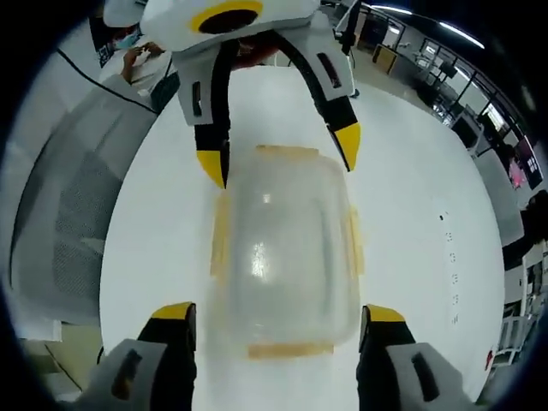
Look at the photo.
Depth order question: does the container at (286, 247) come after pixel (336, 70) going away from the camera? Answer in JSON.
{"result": true}
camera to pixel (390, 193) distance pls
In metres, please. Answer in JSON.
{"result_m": 0.250}
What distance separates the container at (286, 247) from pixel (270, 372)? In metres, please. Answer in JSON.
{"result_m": 0.152}
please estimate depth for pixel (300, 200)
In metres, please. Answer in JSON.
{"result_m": 0.229}
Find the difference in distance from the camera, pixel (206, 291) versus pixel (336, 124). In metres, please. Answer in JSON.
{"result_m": 0.068}
